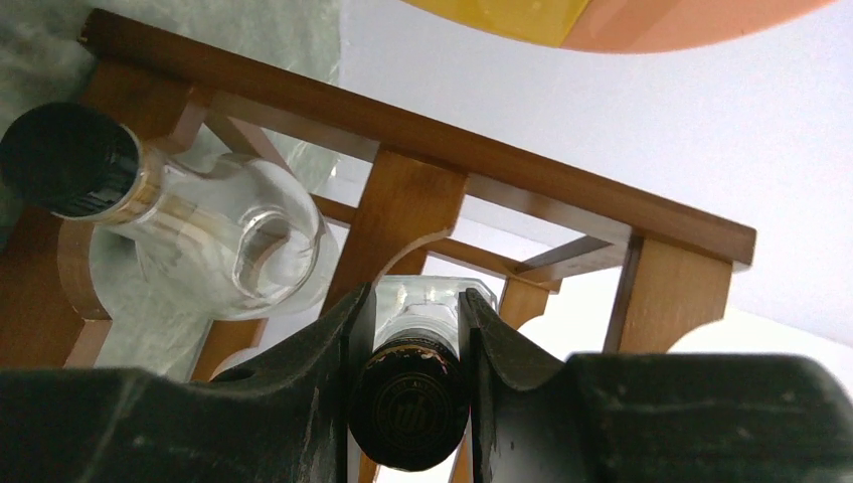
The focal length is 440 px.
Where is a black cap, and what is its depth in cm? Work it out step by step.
Location: (69, 153)
Endpoints: (49, 208), (87, 108)
Size in the image = √((87 − 49)² + (208 − 108)²) = 107 px
True size ≈ 3.1 cm
Depth = focal length × true size / size in the image = 440 × 3.1 / 107 = 12.7 cm
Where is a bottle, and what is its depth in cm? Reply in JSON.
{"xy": [409, 399], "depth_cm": 10.2}
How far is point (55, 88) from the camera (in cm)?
15.4
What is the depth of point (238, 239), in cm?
18.8
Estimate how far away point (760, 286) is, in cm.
65.9
